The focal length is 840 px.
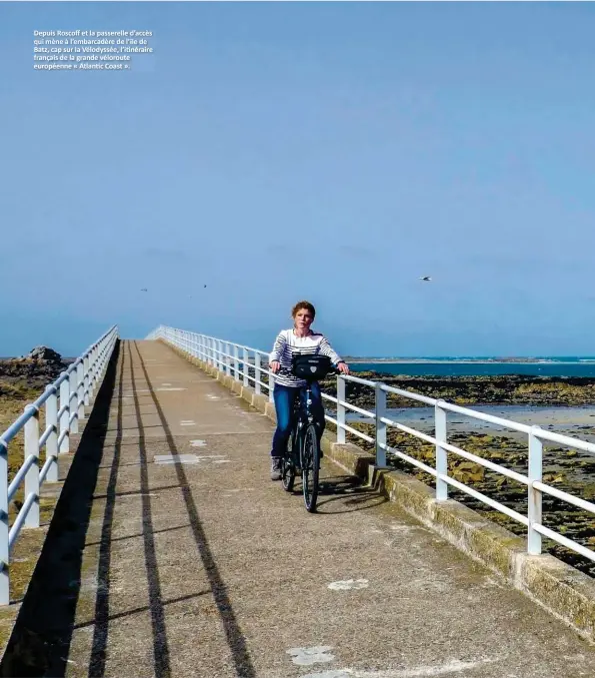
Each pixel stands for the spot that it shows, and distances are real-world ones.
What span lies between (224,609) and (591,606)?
224 centimetres

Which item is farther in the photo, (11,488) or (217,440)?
(217,440)

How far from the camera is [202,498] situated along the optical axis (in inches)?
350

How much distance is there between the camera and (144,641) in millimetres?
4891

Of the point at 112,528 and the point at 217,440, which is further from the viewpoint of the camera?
the point at 217,440

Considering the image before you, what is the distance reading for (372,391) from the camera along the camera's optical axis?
5234 cm

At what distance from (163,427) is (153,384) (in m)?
10.3

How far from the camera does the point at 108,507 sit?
854 centimetres

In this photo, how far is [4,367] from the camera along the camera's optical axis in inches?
2506

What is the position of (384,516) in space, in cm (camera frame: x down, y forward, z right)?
(170, 799, 83)

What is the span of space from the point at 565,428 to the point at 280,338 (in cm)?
2538

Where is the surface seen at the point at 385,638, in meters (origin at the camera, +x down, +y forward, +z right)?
(1.73, 4.84, 0.51)

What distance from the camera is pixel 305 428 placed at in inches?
327

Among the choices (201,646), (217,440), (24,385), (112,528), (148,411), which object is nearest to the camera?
(201,646)

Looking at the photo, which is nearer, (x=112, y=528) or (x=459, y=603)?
(x=459, y=603)

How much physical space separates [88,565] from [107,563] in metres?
0.14

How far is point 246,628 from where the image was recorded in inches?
199

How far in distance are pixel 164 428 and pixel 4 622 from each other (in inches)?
400

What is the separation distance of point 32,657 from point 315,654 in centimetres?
155

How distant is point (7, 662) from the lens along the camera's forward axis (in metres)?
4.29

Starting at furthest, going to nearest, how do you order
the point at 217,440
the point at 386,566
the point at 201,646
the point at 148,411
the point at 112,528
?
1. the point at 148,411
2. the point at 217,440
3. the point at 112,528
4. the point at 386,566
5. the point at 201,646

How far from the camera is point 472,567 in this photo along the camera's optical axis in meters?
6.25

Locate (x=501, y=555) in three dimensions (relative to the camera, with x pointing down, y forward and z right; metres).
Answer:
(1.54, 5.96, 1.45)
